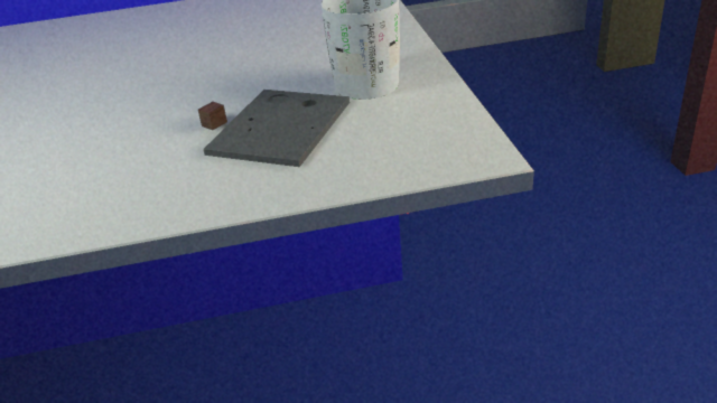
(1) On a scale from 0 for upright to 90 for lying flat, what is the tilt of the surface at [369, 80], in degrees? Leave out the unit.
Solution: 5
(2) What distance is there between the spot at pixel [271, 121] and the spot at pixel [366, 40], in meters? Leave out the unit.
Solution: 0.17
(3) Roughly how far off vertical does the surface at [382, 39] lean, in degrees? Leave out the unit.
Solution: 2
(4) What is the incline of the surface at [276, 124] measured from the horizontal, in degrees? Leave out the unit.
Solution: 0
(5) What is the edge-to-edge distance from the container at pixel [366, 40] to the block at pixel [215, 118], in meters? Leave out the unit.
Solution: 0.16
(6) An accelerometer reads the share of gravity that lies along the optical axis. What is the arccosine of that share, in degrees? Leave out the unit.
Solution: 56
